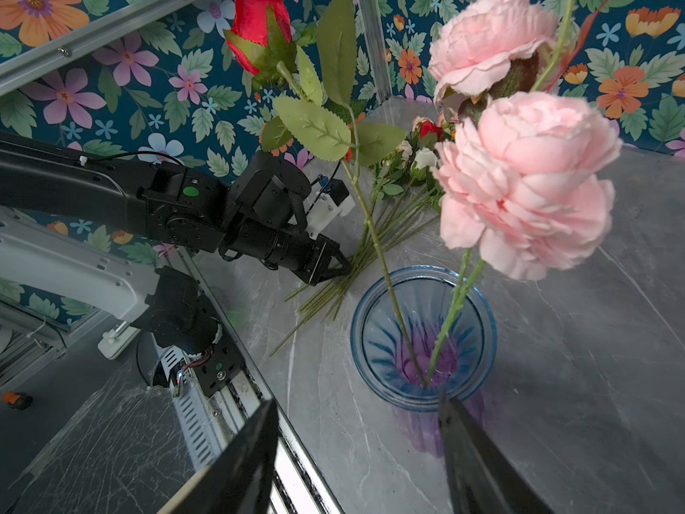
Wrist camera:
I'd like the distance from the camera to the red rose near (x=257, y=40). The camera is 8.9 inches from the red rose near (x=257, y=40).
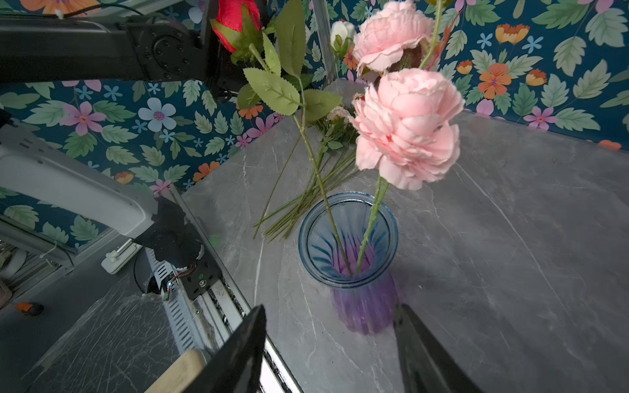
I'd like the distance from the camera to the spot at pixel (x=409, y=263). The camera is 15.9 inches from the spot at pixel (x=409, y=263).
